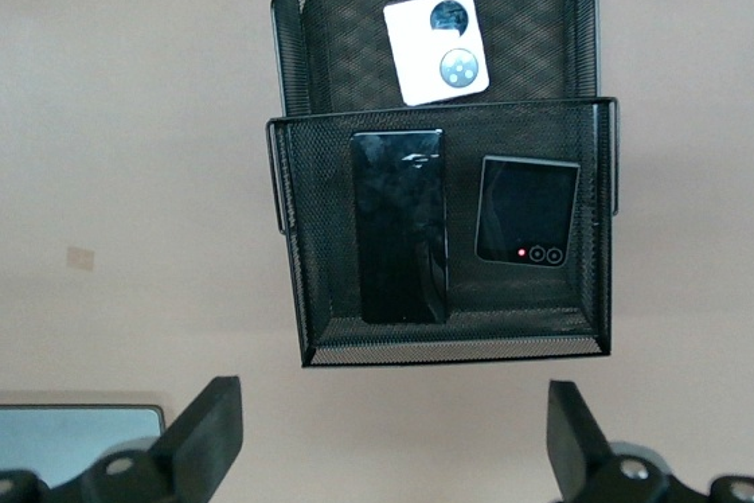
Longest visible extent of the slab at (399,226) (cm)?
approximately 15.3 cm
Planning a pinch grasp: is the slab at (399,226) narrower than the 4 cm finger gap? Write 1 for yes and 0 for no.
0
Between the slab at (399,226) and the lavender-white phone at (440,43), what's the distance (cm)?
approximately 15.6 cm
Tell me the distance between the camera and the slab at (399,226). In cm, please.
approximately 40.7 cm
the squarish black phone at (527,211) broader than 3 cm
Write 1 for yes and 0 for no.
1
